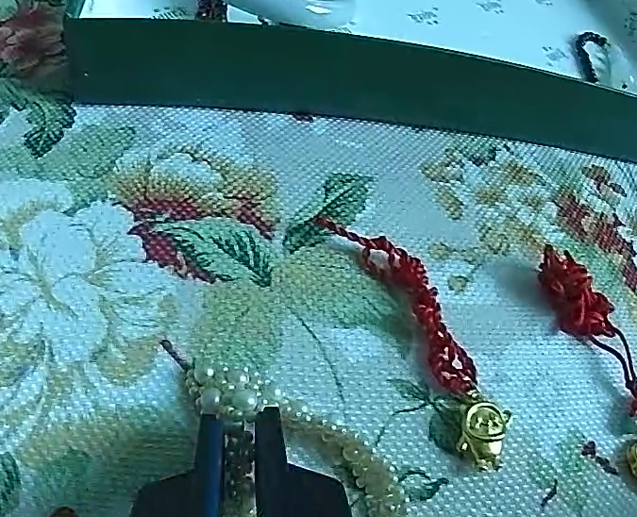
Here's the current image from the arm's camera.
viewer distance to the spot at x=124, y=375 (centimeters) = 13.3
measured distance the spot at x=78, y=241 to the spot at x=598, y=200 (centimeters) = 19.3
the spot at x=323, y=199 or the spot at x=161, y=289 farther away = spot at x=323, y=199
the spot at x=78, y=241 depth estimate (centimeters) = 15.4
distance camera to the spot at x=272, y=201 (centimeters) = 17.7
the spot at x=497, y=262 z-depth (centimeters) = 18.2
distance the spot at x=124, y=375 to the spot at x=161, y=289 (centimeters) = 2.7
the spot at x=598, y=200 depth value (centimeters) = 21.5
